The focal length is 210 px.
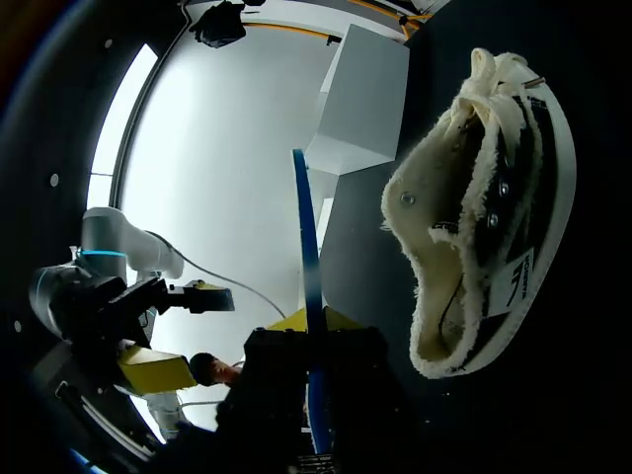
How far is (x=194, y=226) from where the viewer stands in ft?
4.58

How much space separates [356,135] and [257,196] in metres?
1.25

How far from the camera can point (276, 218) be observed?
1496 millimetres

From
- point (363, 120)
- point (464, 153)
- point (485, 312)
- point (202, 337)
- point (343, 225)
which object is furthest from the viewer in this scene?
point (202, 337)

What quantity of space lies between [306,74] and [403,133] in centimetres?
154.7

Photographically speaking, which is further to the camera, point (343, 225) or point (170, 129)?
point (170, 129)

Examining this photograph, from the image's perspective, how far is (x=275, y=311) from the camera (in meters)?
1.59

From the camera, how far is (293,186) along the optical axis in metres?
1.48

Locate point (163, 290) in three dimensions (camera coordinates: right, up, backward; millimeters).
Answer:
(-148, -53, -153)

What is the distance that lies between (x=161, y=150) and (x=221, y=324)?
155.8 centimetres

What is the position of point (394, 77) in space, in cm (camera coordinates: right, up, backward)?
(14.5, 30.0, -29.1)

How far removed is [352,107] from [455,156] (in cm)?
24.4

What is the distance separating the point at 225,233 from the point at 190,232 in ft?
1.01

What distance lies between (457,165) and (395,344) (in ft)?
0.71

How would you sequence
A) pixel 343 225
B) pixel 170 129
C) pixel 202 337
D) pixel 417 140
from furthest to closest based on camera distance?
pixel 202 337 > pixel 170 129 > pixel 343 225 > pixel 417 140

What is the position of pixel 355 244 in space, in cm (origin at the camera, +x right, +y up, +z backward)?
(7.8, -1.9, -43.5)

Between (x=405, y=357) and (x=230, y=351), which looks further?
(x=230, y=351)

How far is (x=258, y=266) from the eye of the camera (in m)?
1.52

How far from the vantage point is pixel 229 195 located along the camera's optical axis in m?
1.41

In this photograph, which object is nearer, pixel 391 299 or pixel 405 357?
pixel 405 357

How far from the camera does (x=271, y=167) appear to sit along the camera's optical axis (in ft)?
4.69

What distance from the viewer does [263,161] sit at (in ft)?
4.63

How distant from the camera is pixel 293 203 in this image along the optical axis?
4.922 feet
